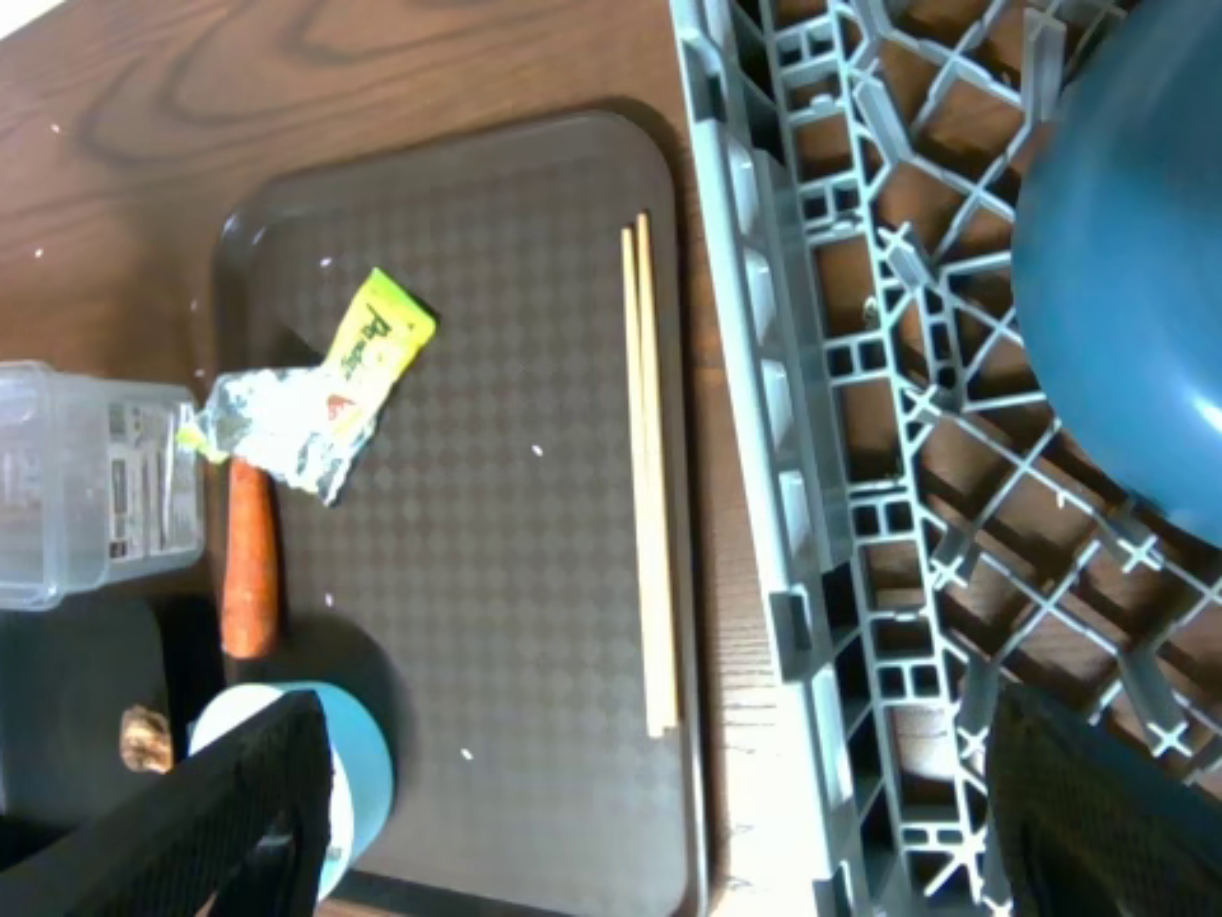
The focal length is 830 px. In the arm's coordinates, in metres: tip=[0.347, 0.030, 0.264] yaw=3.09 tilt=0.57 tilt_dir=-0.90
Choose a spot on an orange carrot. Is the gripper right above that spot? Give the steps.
Orange carrot: pixel (253, 533)
Spot straight below the gripper: (921, 538)
Error right in the image ≈ -0.370 m
Error up in the image ≈ -0.016 m
Image right, in the arm's axes = (cos(yaw), sin(yaw)) = (cos(3.09), sin(3.09)) = (-0.999, 0.052)
Image up, in the arm's axes = (-sin(yaw), cos(yaw)) = (-0.052, -0.999)
Move = error right × image right + error up × image up = -0.370 × (-0.999, 0.052) + (-0.016) × (-0.052, -0.999) = (0.370, -0.003) m
Goal = tip + move = (0.347, 0.030) + (0.370, -0.003) = (0.717, 0.027) m
Distance to move = √(0.370² + (-0.003)²) = 0.370 m
Lined up (within 0.02 m)? 0.370 ≥ 0.02, so no
